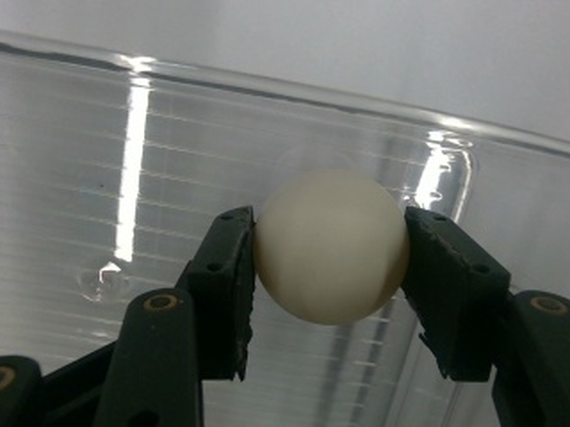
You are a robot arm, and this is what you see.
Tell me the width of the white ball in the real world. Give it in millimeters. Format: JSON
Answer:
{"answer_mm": 36}
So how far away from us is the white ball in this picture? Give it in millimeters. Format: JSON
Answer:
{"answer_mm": 77}
